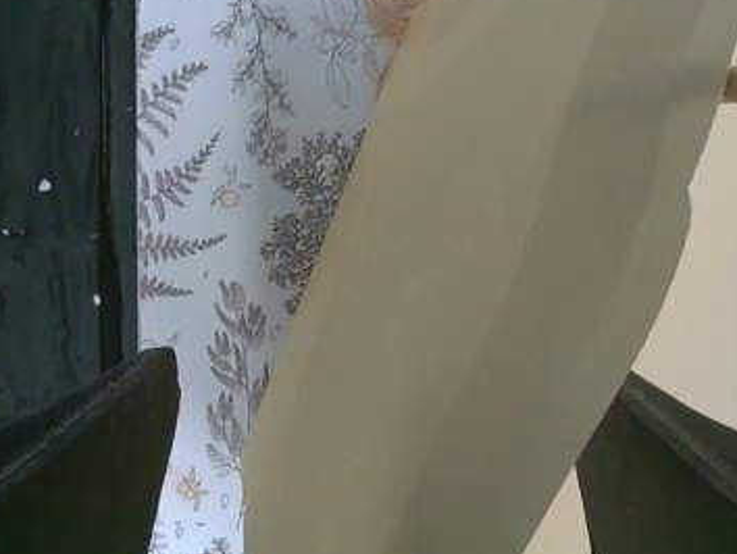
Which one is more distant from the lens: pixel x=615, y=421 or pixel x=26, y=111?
pixel x=26, y=111
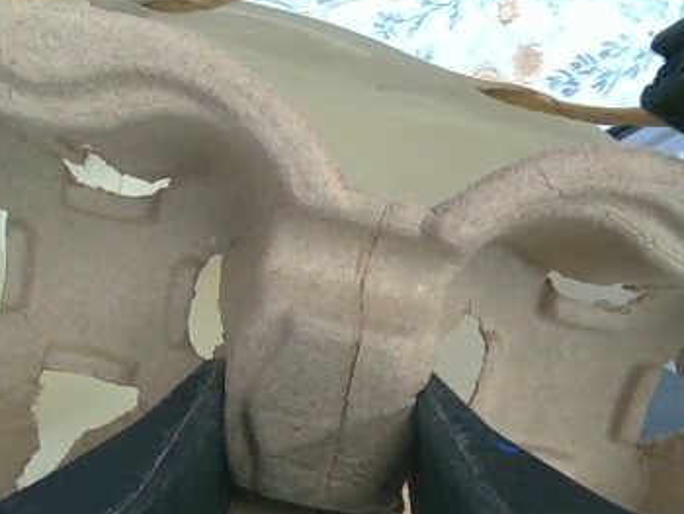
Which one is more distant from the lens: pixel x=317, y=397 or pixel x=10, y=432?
pixel x=10, y=432
